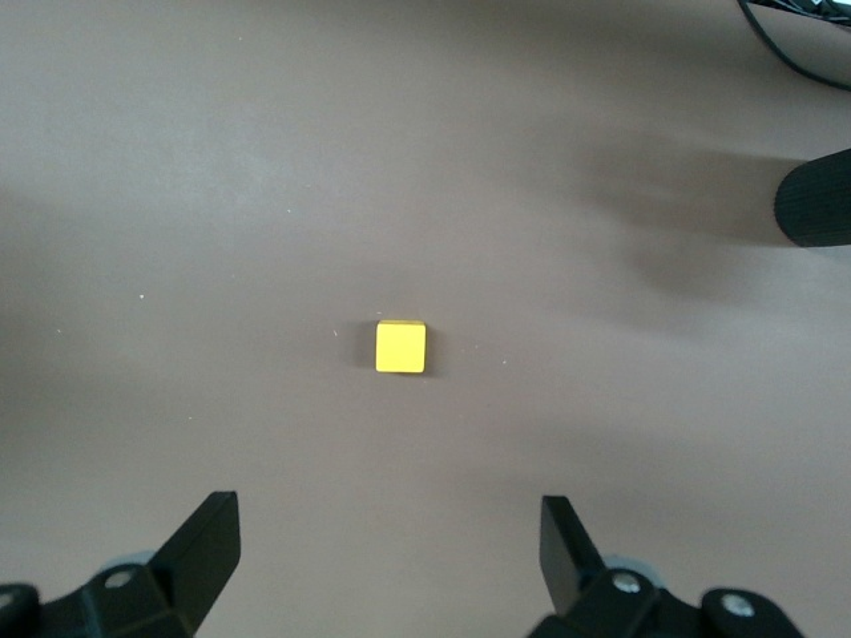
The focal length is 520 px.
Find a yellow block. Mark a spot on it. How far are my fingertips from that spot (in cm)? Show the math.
Where the fingertips would meet: pixel (395, 508), depth ≈ 16.4 cm
Yellow block: pixel (400, 339), depth ≈ 52.7 cm
Ahead = object depth − fingertip depth = 52.7 − 16.4 = 36.3 cm
Right of the fingertips ≈ -1.8 cm
Down from the fingertips ≈ -4.1 cm
Straight-line distance = √(ahead² + right² + down²) = √(36.3² + (-1.8)² + (-4.1)²) = 36.6 cm
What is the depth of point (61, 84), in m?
0.551
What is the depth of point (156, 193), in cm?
56.3
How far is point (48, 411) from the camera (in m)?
0.585
